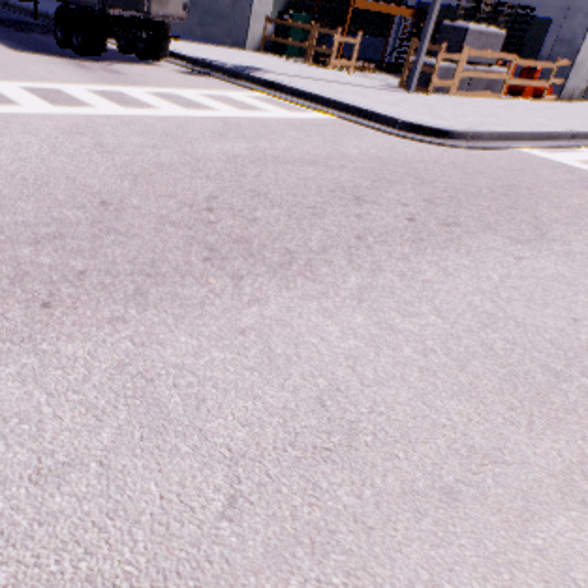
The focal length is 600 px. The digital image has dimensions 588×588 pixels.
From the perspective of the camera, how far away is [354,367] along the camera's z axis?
439 centimetres

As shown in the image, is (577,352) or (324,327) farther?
(577,352)

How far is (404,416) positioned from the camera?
3.94 metres

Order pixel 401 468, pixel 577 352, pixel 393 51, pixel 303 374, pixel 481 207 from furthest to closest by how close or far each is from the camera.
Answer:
1. pixel 393 51
2. pixel 481 207
3. pixel 577 352
4. pixel 303 374
5. pixel 401 468

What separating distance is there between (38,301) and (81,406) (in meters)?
1.37

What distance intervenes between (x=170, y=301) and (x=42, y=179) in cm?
327

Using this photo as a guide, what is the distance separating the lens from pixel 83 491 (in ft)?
8.78

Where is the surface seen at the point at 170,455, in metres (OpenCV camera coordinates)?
(-0.67, 0.87, 3.06)

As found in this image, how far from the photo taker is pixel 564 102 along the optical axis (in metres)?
25.0

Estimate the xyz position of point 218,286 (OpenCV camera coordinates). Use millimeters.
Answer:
(-667, -33, 5197)

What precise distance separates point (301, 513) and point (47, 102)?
34.1 feet

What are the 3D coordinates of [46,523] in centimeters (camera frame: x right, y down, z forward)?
(-111, 103, 244)

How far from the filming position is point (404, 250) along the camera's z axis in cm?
702

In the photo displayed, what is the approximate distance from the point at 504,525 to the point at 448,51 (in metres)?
19.5

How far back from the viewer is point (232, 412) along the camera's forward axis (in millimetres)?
3555

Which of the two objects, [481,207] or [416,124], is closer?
[481,207]

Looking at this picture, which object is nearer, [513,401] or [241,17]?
[513,401]

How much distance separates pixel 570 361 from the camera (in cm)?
522

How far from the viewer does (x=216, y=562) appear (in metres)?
2.48

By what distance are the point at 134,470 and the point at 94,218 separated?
383 cm

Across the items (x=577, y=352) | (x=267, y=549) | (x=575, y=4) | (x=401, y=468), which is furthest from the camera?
(x=575, y=4)

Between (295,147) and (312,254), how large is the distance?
5183 mm

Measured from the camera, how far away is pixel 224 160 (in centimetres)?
936
